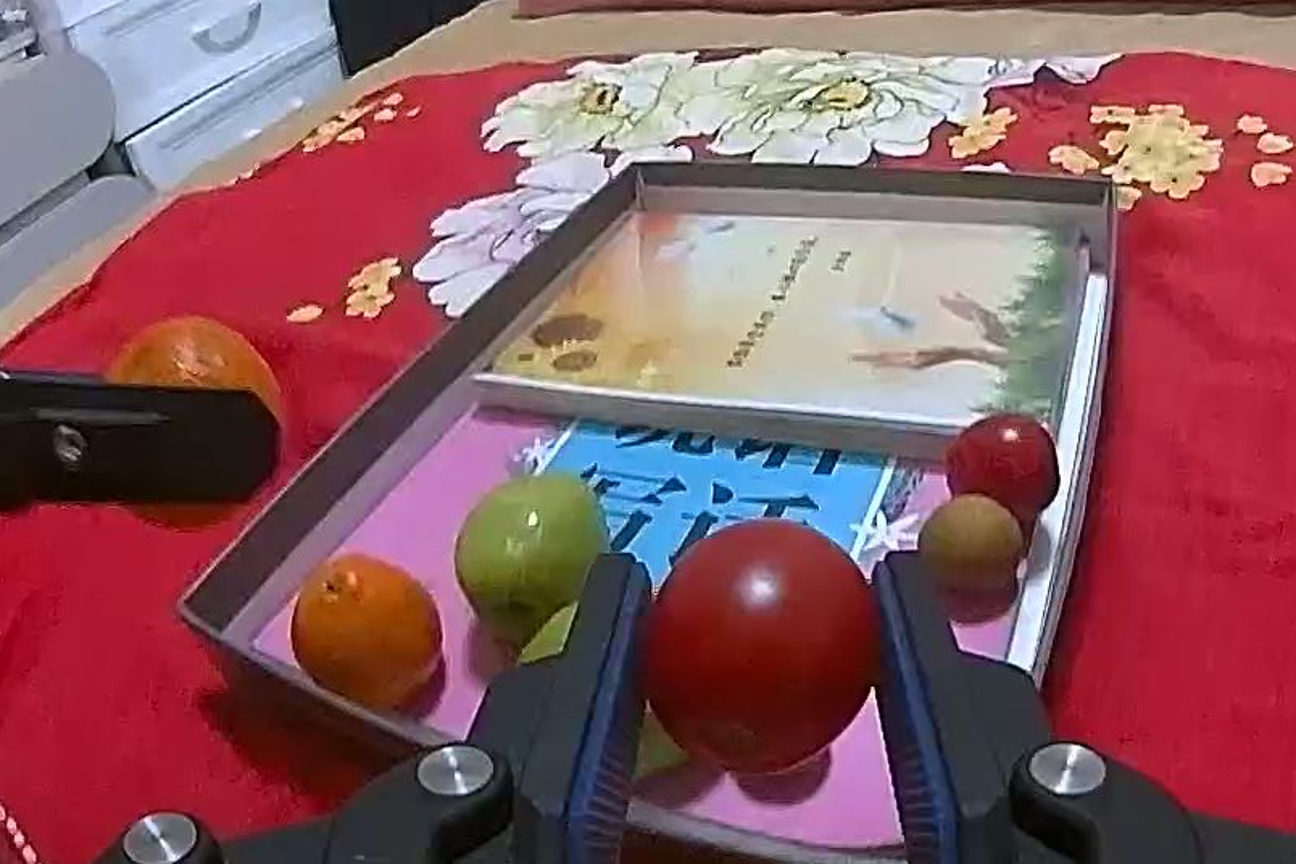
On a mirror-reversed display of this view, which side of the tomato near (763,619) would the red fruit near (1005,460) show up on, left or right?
left

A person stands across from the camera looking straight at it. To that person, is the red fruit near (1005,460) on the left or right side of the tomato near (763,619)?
left

